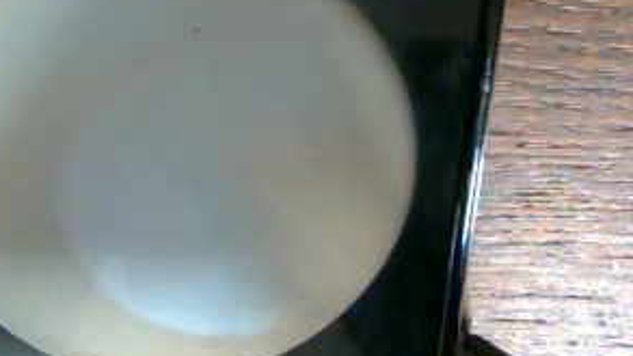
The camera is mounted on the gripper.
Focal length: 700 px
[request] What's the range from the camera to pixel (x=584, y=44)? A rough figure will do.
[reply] Relative to the camera, pixel (x=584, y=44) sits at a depth of 9cm.
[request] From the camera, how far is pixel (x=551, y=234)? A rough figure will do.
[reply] The camera sees pixel (x=551, y=234) at a depth of 10cm.
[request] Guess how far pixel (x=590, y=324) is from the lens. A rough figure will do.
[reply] The scene depth at pixel (x=590, y=324) is 10cm.
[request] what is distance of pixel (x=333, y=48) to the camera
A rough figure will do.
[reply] The image puts pixel (x=333, y=48) at a depth of 8cm.
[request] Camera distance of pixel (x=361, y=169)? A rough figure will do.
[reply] The depth of pixel (x=361, y=169) is 9cm.
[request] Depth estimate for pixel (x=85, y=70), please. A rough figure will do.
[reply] The distance from the camera to pixel (x=85, y=70) is 7cm.
